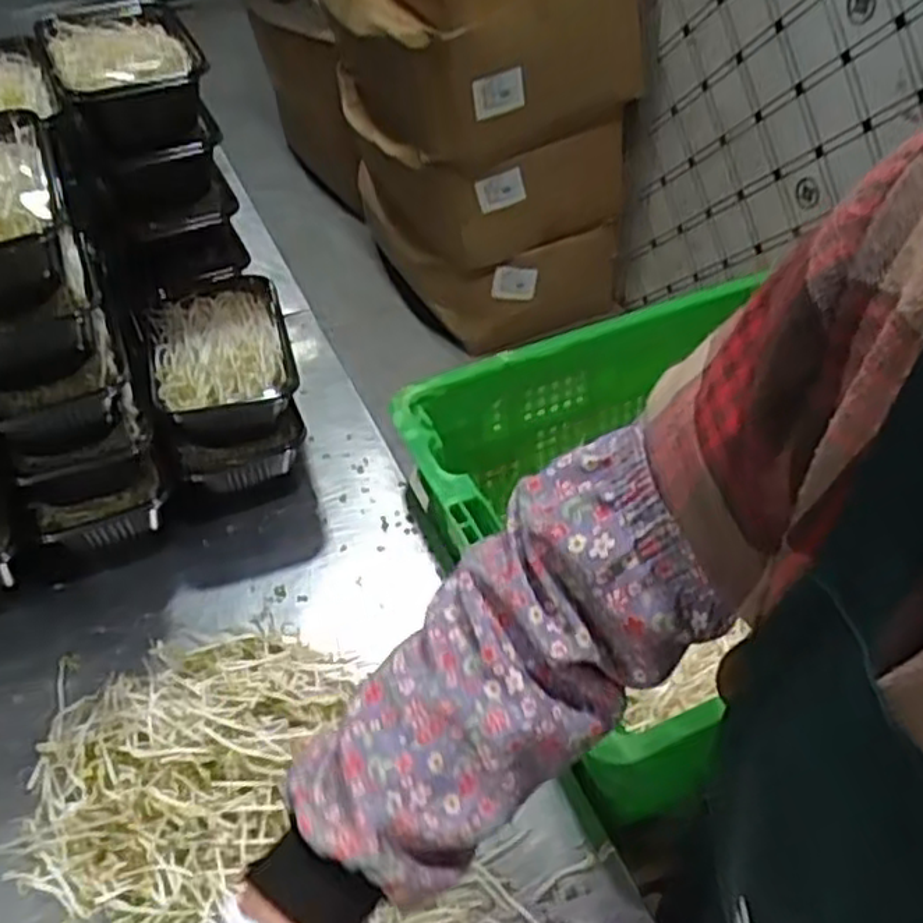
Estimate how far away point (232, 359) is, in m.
0.765
